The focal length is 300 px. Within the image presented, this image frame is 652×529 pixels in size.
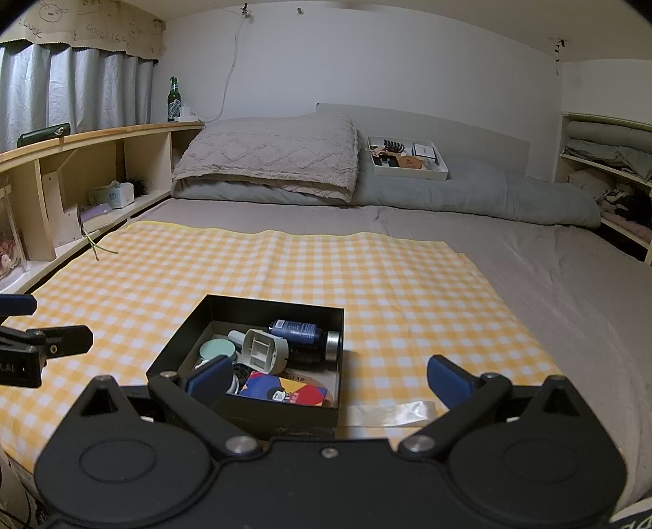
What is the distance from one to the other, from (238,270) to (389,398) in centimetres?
42.9

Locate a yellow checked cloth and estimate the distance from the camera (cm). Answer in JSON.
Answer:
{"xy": [367, 277], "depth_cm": 63.0}

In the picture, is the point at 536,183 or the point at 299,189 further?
the point at 536,183

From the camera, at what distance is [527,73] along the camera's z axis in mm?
1107

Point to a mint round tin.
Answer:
(217, 351)

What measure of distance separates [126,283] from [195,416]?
592 millimetres

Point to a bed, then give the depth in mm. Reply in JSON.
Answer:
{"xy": [571, 277], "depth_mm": 683}

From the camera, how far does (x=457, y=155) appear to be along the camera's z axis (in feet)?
4.222

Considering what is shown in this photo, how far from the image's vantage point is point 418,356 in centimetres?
41.9

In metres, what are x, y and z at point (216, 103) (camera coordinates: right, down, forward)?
(-0.574, -0.877, 1.227)

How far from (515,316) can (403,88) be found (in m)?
1.218

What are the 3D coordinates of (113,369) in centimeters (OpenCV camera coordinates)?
(-29.7, 11.9, 32.0)

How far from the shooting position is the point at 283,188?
108.5 centimetres

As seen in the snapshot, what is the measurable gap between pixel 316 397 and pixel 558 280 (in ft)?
2.426

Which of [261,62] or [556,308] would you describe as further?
[261,62]

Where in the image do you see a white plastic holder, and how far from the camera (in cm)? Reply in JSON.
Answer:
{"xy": [265, 352], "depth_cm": 36.7}

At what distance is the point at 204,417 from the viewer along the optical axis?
0.062 metres

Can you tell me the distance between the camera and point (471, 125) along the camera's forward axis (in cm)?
128.5

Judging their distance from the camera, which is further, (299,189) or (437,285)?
(299,189)

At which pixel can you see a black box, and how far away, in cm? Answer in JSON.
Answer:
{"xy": [261, 303], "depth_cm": 40.6}

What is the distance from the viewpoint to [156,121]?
4.037 feet

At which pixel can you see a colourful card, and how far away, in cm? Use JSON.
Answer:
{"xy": [285, 391], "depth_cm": 31.3}

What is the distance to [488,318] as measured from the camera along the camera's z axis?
0.512m
